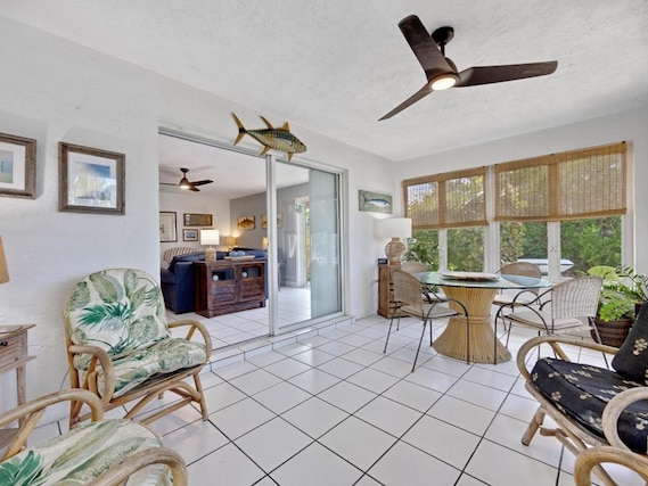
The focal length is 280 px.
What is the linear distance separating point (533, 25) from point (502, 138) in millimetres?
2257

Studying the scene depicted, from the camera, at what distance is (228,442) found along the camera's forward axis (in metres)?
1.61

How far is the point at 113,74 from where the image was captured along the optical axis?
200 cm

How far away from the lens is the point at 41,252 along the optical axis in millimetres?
1712

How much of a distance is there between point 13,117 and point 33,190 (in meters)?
0.44

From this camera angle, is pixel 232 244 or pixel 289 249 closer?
pixel 289 249

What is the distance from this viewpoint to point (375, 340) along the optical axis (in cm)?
328

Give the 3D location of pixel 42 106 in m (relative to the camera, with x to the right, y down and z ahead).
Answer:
(-1.81, -0.87, 1.72)

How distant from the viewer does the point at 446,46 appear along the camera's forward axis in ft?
6.82

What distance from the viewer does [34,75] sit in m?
1.70

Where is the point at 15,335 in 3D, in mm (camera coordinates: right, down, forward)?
(-1665, 497, 1438)

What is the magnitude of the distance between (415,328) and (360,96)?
286 cm

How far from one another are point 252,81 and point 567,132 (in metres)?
3.64

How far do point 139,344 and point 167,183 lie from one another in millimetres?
4941

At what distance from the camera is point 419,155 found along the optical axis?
461cm

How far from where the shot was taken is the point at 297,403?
200cm

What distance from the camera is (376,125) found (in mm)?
3379

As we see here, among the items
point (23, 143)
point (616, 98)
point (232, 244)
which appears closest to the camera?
point (23, 143)

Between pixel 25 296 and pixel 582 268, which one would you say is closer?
pixel 25 296

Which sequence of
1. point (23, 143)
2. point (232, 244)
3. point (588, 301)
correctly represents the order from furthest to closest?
1. point (232, 244)
2. point (588, 301)
3. point (23, 143)

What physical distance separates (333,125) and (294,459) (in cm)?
315

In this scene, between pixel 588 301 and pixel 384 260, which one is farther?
pixel 384 260

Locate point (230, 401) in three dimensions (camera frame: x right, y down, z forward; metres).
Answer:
(-0.69, 1.15, 2.03)
